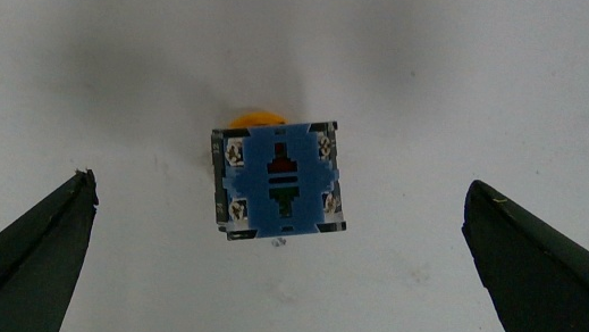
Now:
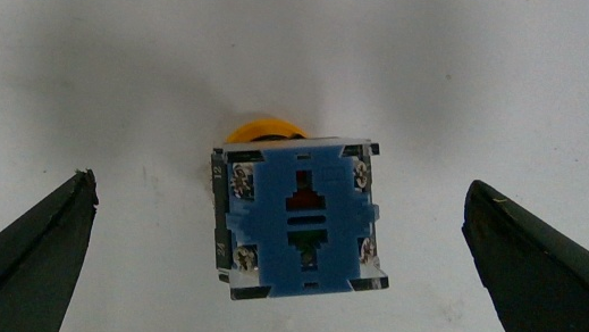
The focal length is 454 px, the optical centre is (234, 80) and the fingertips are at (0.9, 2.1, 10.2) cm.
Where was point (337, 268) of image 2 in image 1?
[307, 216]
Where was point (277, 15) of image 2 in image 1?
[265, 24]
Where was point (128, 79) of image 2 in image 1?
[140, 81]
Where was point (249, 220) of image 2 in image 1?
[239, 180]
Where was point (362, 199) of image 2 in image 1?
[325, 164]
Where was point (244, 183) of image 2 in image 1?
[236, 154]
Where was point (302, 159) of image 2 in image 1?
[279, 134]
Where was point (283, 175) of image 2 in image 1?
[265, 147]
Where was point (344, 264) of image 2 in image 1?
[312, 212]
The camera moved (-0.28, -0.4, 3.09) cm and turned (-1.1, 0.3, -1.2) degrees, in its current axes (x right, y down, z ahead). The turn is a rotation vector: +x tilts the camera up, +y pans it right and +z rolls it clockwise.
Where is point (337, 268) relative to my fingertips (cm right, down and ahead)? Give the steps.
Match in image 1: (307, 216)
Lens distortion: small
Corrected for the turn = (307, 216) rotated by (1.1, -0.3, 1.2) degrees = (301, 208)
Parallax in y = 208 - 268 = -60 px
Pixels from centre = 208 - 80 = 128 px
Depth = (focal length × move down - pixels from centre × move ahead) / parallax = (454 × (-0.4) - 128 × 3.09) / (-60) = (-181.6 - 395.52) / (-60) = -577.12 / (-60) = 9.6 cm
Right of the camera = (x - centre x) × depth / focal length = (337 - 234) × 9.6 / 454 = 2.2 cm
Down from the camera = (y - centre y) × depth / focal length = (268 - 80) × 9.6 / 454 = 4.0 cm
Offset = (right, down, depth) - fingertips = (2.2, 4.0, 9.6) - (0.9, 2.1, 10.2) = (1.3, 1.9, -0.6) cm
Would the fingertips close on that exact spot? maybe
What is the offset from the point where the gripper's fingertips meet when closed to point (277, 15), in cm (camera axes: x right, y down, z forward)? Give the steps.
Match in image 1: (265, 24)
Lens distortion: small
Corrected for the turn = (265, 24) rotated by (1.1, -0.3, 1.2) degrees = (264, 16)
Parallax in x = 264 - 277 = -13 px
Pixels from centre = 264 - 234 = 30 px
Depth = (focal length × move right - pixels from centre × move ahead) / parallax = (454 × (-0.28) - 30 × 3.09) / (-13) = (-127.12 - 92.7) / (-13) = -219.82 / (-13) = 16.9 cm
Right of the camera = (x - centre x) × depth / focal length = (277 - 234) × 16.9 / 454 = 1.6 cm
Down from the camera = (y - centre y) × depth / focal length = (15 - 80) × 16.9 / 454 = -2.4 cm
Offset = (right, down, depth) - fingertips = (1.6, -2.4, 16.9) - (0.9, 2.1, 10.2) = (0.7, -4.5, 6.7) cm
Would the fingertips close on that exact spot? no
